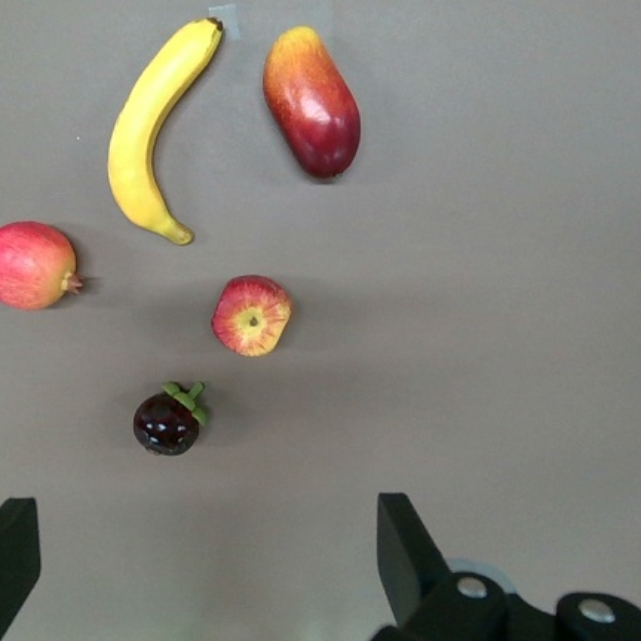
**Question:** One person says the oblong red-yellow fruit at pixel [310, 103] is left of the banana in the camera view; another says right. Which word did the mistaken person use: left or right?
**Answer:** left

**Question:** In an unmirrored copy of the camera image, which side of the pinkish-red round fruit at pixel [27, 255] would the oblong red-yellow fruit at pixel [310, 103] appear on: left or right?
**Answer:** right

**Question:** Rotate the picture so its right edge becomes the top. Is the apple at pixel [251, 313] now above or below the pinkish-red round fruit at pixel [27, 255]?
**Answer:** above

